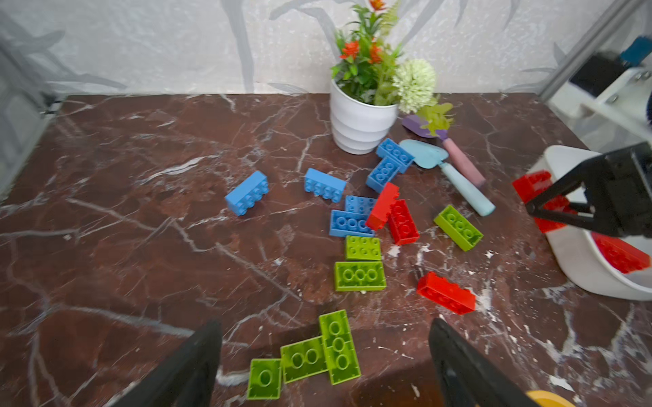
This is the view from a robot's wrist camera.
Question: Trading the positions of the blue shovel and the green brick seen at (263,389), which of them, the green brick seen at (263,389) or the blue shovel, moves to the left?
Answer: the blue shovel

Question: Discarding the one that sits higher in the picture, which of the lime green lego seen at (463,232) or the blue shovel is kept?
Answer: the lime green lego

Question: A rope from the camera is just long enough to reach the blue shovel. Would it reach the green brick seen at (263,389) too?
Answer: yes

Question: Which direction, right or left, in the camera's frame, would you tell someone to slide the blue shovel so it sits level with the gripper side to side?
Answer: left

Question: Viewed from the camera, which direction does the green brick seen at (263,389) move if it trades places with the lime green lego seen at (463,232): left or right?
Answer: right

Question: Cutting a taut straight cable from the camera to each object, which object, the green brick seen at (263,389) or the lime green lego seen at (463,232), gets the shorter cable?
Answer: the green brick

